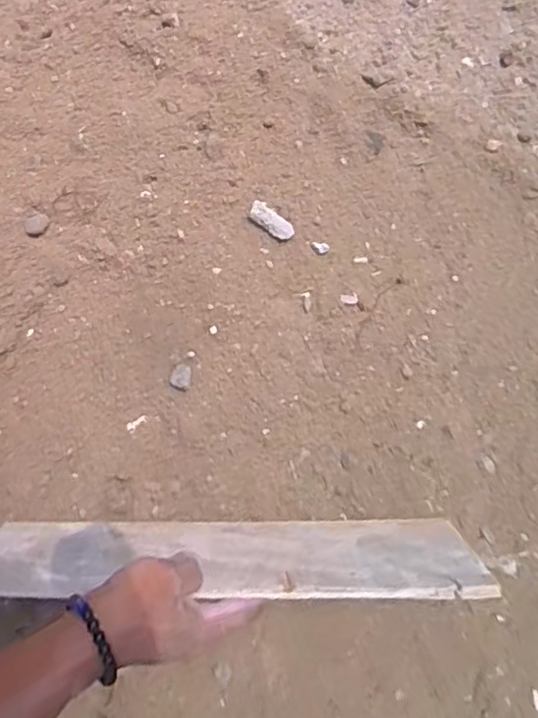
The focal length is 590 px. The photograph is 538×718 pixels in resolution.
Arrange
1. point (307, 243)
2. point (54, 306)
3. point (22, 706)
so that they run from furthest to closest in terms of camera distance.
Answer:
point (307, 243)
point (54, 306)
point (22, 706)

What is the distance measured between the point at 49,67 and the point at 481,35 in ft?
1.875

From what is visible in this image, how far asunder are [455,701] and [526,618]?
101mm

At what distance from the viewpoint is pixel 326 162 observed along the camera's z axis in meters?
0.712

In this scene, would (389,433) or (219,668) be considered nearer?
(219,668)

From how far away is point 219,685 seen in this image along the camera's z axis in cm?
63.0

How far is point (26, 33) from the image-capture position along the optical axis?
0.641m

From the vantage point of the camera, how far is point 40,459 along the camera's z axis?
1.993 ft

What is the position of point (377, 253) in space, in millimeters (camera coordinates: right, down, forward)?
(121, -134, 714)

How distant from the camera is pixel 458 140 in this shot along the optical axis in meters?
0.741

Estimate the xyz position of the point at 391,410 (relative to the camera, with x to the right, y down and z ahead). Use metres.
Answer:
(0.123, 0.041, 0.703)

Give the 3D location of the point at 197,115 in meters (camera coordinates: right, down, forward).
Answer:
(-0.089, -0.306, 0.683)

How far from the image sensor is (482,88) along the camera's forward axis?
74.9cm

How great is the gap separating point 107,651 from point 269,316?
1.195 feet

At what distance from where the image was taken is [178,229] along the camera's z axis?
0.666 metres

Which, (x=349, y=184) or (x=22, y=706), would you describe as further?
(x=349, y=184)

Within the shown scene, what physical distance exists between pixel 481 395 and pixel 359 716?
329mm

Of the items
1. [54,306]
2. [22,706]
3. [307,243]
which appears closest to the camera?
[22,706]

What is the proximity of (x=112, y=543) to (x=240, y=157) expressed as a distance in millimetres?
438

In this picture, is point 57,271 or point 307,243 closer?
point 57,271

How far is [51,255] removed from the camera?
628mm

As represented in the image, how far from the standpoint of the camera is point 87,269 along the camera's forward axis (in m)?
0.635

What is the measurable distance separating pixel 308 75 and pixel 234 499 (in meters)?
0.510
